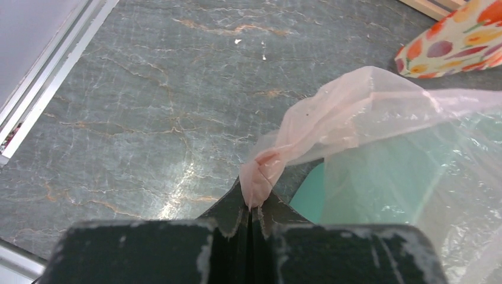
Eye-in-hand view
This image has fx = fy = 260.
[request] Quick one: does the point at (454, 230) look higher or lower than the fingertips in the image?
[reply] Lower.
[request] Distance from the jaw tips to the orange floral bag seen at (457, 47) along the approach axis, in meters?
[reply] About 0.187 meters.
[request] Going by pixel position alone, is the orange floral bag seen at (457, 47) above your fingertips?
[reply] Yep.
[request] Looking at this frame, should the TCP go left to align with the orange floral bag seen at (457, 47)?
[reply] Nope.
